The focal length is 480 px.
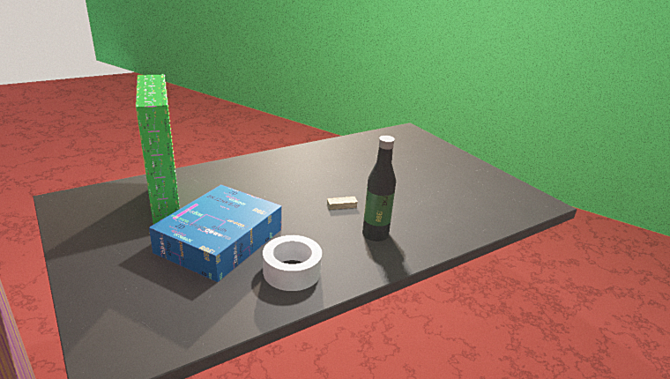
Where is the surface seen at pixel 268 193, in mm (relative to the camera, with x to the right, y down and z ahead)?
(-168, 10, 1212)

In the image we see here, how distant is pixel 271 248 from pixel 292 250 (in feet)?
0.173

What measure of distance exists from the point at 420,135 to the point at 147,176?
3.062ft

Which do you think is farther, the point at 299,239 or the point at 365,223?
the point at 365,223

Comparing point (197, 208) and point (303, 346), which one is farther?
point (303, 346)

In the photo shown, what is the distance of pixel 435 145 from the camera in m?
1.541

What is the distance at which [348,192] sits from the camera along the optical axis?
1240 millimetres

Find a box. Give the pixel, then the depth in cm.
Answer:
[157, 145], 95.1 cm

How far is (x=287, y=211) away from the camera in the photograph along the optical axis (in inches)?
44.90

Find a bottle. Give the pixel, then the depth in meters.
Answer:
(380, 193), 0.998 meters

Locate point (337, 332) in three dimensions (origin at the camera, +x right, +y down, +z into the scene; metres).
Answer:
(0.009, 0.595, 1.999)

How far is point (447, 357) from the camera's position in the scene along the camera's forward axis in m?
1.917

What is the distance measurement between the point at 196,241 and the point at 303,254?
20.9cm

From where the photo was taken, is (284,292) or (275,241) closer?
(284,292)

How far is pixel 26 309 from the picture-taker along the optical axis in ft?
6.593

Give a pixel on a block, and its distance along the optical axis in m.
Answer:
[342,203], 1.160 m

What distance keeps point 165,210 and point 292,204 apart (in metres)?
0.296

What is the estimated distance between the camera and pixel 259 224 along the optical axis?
38.67 inches

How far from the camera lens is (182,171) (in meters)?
1.288

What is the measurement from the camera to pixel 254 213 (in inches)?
39.69
